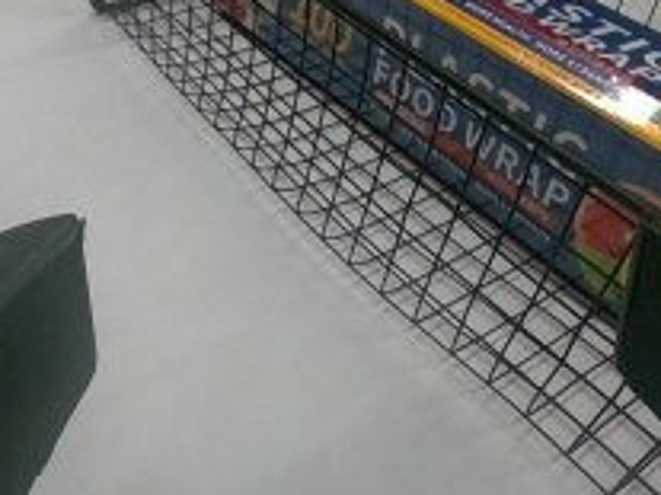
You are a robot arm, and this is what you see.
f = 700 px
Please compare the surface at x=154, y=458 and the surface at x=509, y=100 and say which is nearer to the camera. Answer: the surface at x=154, y=458
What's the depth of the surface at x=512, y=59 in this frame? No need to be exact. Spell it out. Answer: two hundred one millimetres
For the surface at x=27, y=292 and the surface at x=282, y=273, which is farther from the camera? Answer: the surface at x=282, y=273
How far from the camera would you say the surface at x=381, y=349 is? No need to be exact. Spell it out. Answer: one hundred ninety-four millimetres
